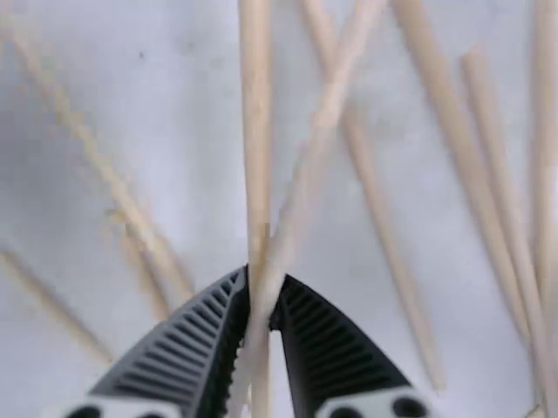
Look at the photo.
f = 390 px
**I need the actual distance from the point at (x=40, y=376) to the point at (x=438, y=73), not the on-screen one. Report lengths in inches. Format: JSON**
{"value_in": 8.1}

**So how far away from us is the point at (x=191, y=236) in this picture, in inches? Format: JSON**
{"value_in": 5.7}

**At what distance from the camera does the point at (x=537, y=305) appear, in inches? Format: JSON**
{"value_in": 6.4}

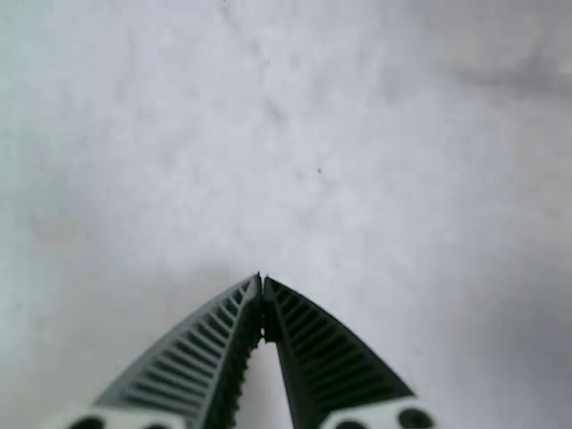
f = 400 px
**I need the actual distance from the point at (x=507, y=346) to the point at (x=423, y=48), not the on-screen one. Report lengths in inches. Format: JSON**
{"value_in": 4.4}

**So how far away from us is the point at (x=45, y=86) in this picture, in inches? Format: JSON**
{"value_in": 7.0}

**At what distance from the camera does the point at (x=507, y=346) appear, in inches? Format: JSON**
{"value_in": 5.2}

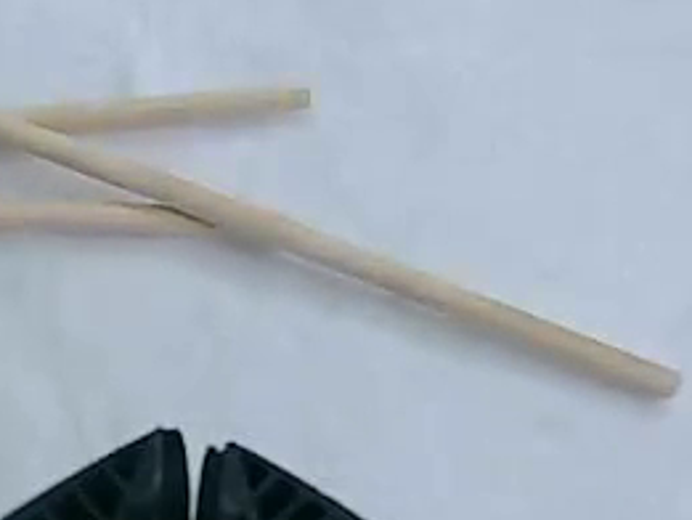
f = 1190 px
**I need the actual distance from the point at (x=22, y=3) to the point at (x=446, y=290), not the on-screen one. Report lengths in inches. Format: JSON**
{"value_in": 4.3}

**So how far away from us is the point at (x=22, y=3) in this picture, in inches? Format: JSON**
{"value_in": 9.8}

**At what distance from the camera does the point at (x=155, y=165) appear, in inches? Format: JSON**
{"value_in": 9.1}

